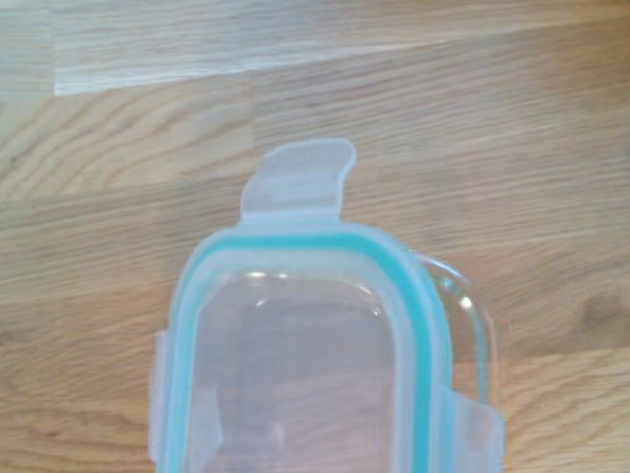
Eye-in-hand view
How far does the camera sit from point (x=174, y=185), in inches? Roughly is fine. 12
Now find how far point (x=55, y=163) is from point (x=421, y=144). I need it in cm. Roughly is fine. 18
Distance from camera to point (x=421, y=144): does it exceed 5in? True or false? True.
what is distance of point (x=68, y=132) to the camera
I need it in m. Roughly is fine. 0.32
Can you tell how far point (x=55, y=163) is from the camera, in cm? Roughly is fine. 32
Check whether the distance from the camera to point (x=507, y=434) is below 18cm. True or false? False.
